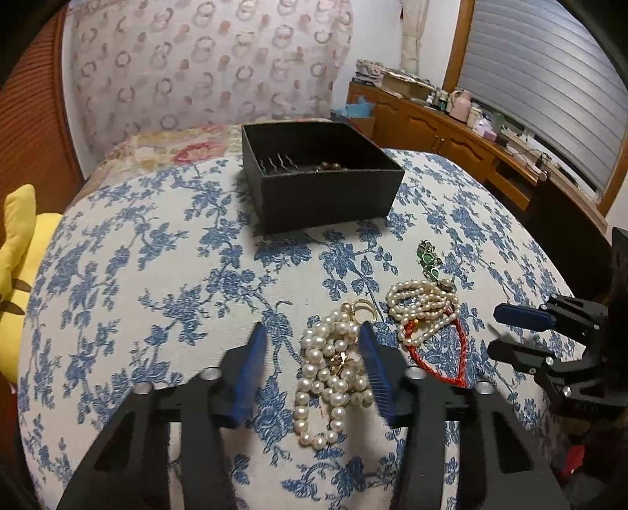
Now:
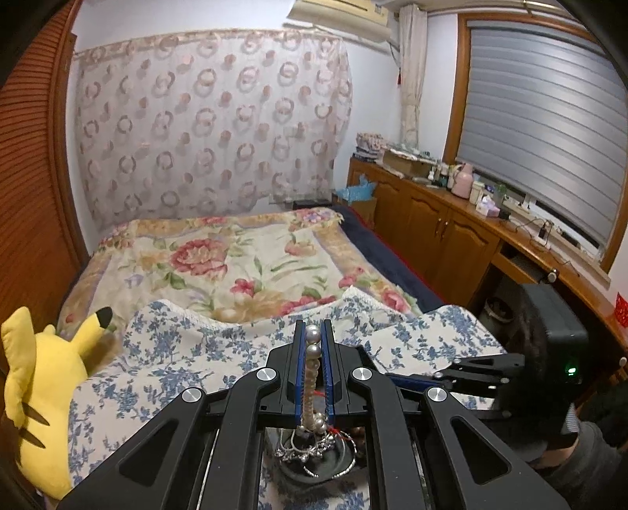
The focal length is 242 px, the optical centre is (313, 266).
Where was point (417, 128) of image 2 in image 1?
[417, 58]
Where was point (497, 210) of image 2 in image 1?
[493, 134]
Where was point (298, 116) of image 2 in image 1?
[297, 41]
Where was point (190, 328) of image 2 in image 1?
hidden
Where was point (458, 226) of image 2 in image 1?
[454, 143]
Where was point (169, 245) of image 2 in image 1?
[170, 150]
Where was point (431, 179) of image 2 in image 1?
[429, 102]
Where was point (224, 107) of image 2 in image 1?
[223, 34]
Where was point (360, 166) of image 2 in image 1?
[359, 89]
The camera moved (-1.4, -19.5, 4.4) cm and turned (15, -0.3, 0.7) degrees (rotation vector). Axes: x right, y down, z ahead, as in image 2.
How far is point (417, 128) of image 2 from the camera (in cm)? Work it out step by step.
In image 1: (417, 58)
Lens distortion: too large to triangulate
Depth by eye ~ 171.0 cm
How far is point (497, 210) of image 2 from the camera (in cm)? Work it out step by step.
In image 1: (493, 134)
Lens distortion: too large to triangulate
Depth by eye ~ 112.8 cm
